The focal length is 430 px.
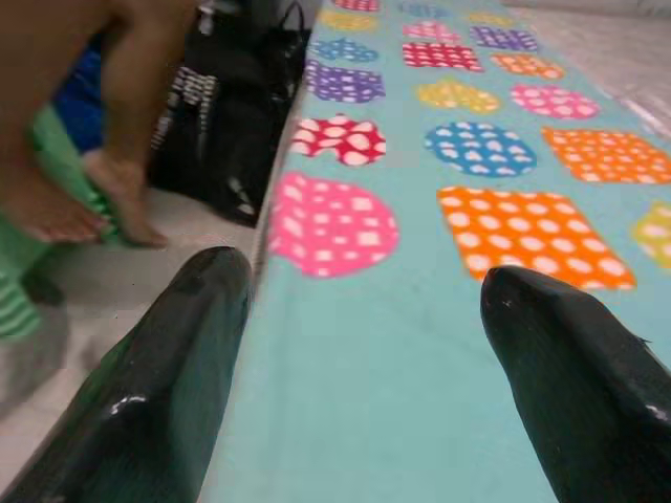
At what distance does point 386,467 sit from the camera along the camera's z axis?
21.4 cm

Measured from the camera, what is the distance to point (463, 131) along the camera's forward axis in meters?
0.543

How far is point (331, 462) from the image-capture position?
0.214 m

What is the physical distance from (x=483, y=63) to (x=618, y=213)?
45.8cm

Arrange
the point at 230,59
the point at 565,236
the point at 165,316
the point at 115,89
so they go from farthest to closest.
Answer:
the point at 230,59 > the point at 115,89 > the point at 565,236 > the point at 165,316

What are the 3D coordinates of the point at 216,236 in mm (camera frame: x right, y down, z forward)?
(-285, -31, 992)

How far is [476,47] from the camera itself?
0.837 metres

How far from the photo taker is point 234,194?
0.999 meters

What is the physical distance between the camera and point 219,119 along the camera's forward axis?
97.3 centimetres

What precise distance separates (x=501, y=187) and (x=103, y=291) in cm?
77.6

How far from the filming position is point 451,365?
265 mm

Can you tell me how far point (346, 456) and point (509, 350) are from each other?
0.514 feet

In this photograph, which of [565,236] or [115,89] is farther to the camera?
[115,89]

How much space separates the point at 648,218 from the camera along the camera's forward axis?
414mm

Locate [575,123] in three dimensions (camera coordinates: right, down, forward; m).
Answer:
(0.325, -0.175, 0.591)

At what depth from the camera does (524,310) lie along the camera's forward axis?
8.2 cm

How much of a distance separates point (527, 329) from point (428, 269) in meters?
0.255

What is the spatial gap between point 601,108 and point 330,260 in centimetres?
55.0

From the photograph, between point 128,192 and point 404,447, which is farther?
point 128,192

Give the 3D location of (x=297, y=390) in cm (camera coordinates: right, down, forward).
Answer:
(-2.4, 8.0, 24.3)

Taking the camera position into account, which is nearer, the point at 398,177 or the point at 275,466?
the point at 275,466

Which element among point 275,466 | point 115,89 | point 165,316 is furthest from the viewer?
point 115,89

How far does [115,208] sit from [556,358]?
3.122 ft
